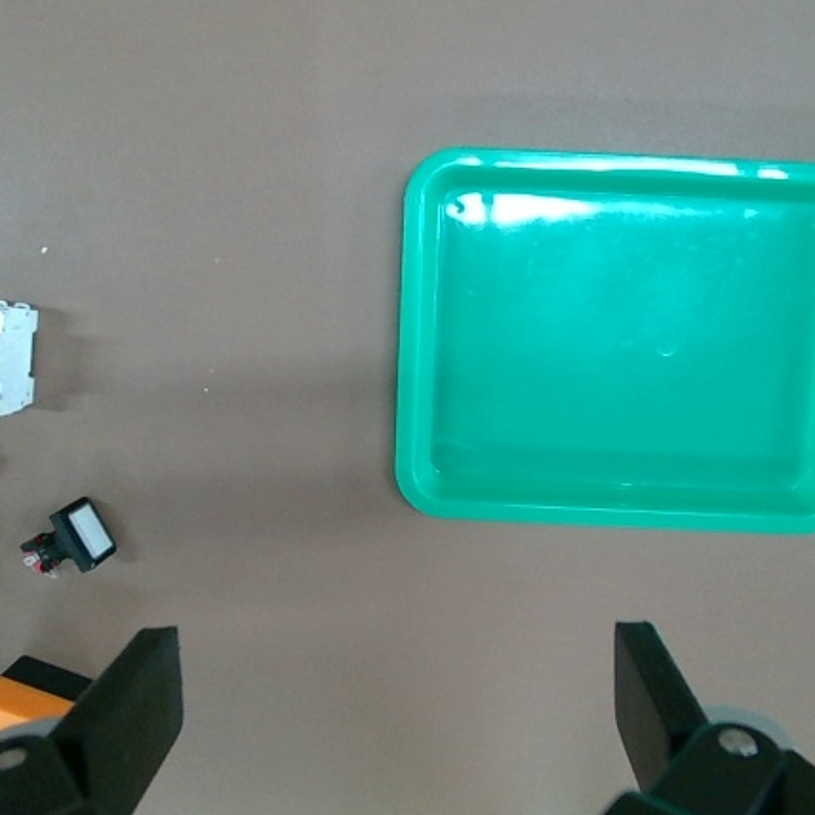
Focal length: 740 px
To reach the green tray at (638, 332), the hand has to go right.
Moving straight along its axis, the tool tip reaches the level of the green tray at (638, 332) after 384 millimetres.
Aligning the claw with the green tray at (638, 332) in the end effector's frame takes 156 millimetres to the right and 42 millimetres up.
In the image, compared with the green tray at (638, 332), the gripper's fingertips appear lower.
